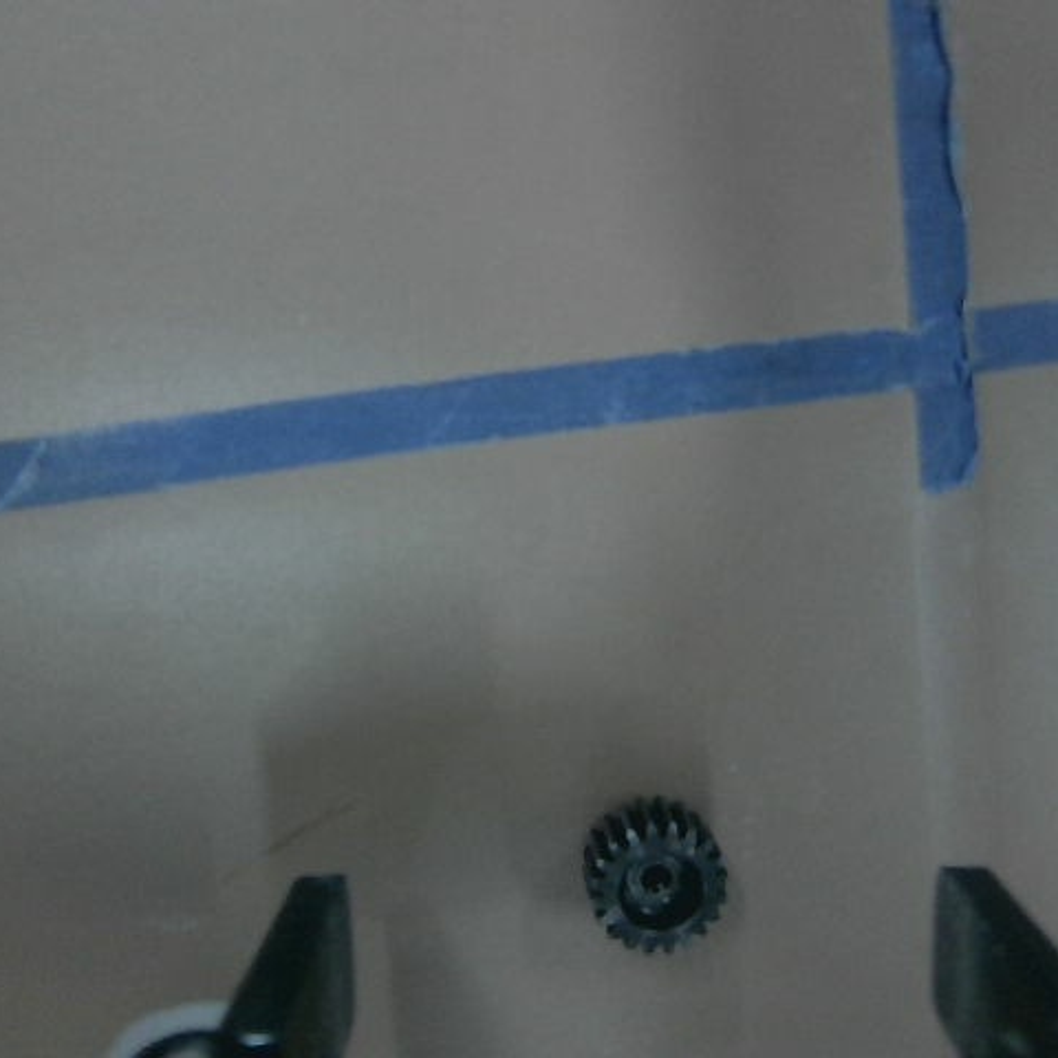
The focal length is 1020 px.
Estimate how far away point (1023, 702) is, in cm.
17.0
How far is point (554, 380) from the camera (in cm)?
15.5
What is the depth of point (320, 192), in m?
0.15
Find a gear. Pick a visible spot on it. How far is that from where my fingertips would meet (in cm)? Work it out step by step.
Where the fingertips would meet: at (636, 899), depth: about 16.0 cm
Gear: at (655, 876), depth: about 16.4 cm
Ahead = object depth - fingertip depth = 16.4 - 16.0 = 0.4 cm
Right of the fingertips: about 0.3 cm
Down from the fingertips: about -0.2 cm
Straight-line distance = sqrt(ahead^2 + right^2 + down^2) = sqrt(0.4^2 + 0.3^2 + (-0.2)^2) = 0.5 cm
